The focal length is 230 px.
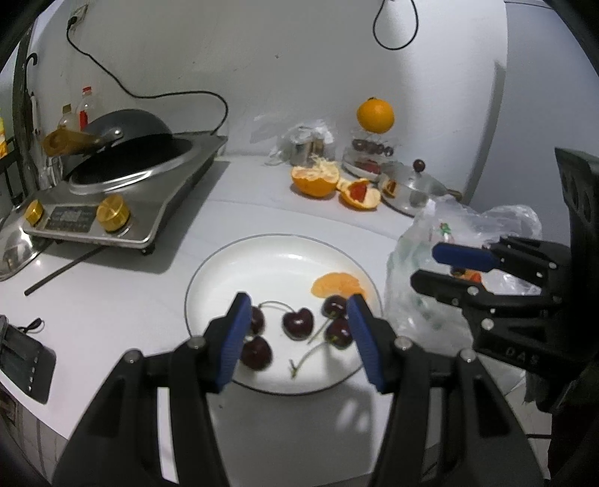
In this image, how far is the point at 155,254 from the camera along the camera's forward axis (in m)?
0.269

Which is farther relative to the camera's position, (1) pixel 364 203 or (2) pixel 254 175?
(2) pixel 254 175

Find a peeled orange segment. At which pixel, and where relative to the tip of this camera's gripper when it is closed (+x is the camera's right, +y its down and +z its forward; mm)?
[339,285], offset (44, 10, 102)

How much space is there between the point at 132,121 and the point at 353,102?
22.64 inches

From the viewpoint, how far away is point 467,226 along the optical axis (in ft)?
0.998

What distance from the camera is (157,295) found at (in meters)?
0.219

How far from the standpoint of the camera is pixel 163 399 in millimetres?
133

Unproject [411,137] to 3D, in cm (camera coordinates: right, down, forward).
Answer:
(38.5, -35.3, 64.5)

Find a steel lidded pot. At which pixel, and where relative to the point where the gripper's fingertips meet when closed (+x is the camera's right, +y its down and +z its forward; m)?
(416, 187), offset (0.254, -0.150, 0.302)

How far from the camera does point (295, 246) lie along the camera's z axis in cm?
27.2

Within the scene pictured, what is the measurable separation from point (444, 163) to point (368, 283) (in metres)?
0.776

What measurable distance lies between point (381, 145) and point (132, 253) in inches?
22.64

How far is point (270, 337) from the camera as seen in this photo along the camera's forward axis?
19.4 cm

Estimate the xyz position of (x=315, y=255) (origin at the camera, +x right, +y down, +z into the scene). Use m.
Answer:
(0.022, 0.015, 0.267)

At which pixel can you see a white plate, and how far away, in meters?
(262,262), 0.262 meters

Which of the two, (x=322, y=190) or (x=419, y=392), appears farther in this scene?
(x=322, y=190)

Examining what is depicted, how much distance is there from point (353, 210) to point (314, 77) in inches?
16.01

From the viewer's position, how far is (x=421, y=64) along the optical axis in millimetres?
482

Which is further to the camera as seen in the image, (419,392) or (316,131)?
(316,131)

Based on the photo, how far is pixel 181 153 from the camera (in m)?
0.328

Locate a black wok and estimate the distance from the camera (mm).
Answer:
(140, 126), 336 mm

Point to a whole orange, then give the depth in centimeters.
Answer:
(375,115), 45.8 centimeters
